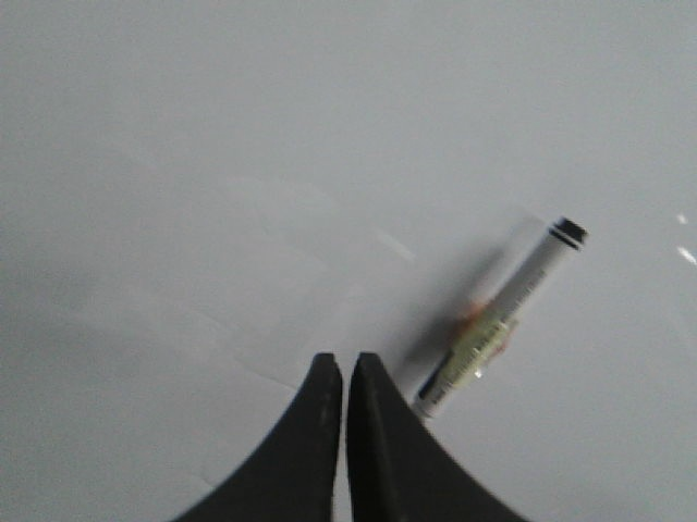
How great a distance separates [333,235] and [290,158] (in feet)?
0.125

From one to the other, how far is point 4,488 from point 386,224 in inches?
8.35

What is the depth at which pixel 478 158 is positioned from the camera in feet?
0.749

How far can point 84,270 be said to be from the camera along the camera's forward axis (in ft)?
0.693

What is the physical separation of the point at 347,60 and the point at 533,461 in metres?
0.247

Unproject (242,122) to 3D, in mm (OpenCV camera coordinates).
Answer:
(-40, -44, 201)

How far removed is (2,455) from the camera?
23.9 cm

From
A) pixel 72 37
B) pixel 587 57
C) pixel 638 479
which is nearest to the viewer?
pixel 72 37

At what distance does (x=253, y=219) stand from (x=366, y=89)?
0.068 m

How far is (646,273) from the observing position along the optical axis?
271 mm

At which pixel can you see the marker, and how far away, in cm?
(501, 320), 25.5 cm

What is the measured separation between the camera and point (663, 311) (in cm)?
28.3

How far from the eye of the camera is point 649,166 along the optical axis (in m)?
0.250

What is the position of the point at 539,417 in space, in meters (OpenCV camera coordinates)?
(0.104, 0.098, 0.296)

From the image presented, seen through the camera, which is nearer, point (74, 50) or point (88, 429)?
point (74, 50)

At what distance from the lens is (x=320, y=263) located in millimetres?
230

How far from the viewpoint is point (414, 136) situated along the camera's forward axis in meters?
0.218

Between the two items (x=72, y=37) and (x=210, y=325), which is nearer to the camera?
(x=72, y=37)
